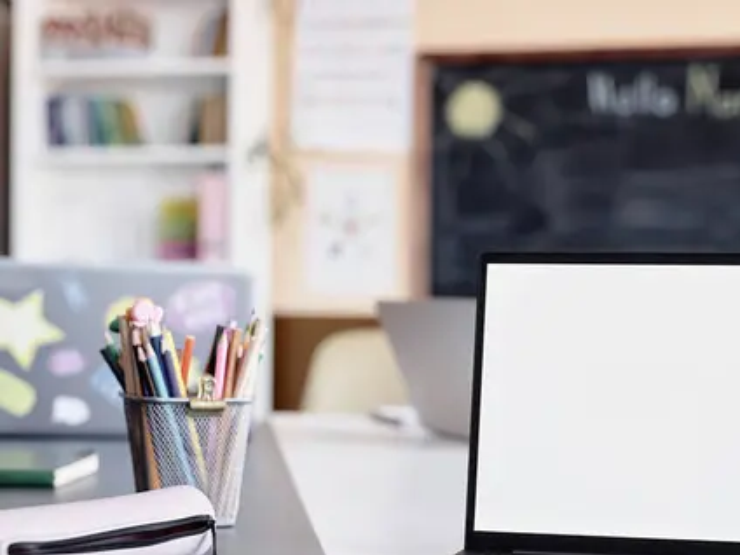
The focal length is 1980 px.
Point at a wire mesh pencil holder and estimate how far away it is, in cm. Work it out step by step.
Location: (191, 447)
Edges: (124, 412), (243, 475)
Span in pixels = sqrt((243 - 124)^2 + (475 - 412)^2) = 135 px
Real span ≈ 10.3 cm
Depth = focal length * real span / span in pixels = 1980 * 10.3 / 135 = 151.1 cm
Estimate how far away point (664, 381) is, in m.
1.408
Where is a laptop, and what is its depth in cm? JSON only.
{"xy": [685, 452], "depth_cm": 138.9}
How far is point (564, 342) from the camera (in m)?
1.423
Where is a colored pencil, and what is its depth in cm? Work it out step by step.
Location: (184, 393)
Edges: (164, 330), (205, 482)
Span in pixels = sqrt((205 - 164)^2 + (482 - 330)^2) = 157 px
Real span ≈ 11.9 cm
Depth = focal length * real span / span in pixels = 1980 * 11.9 / 157 = 150.1 cm
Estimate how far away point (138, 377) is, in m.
1.503
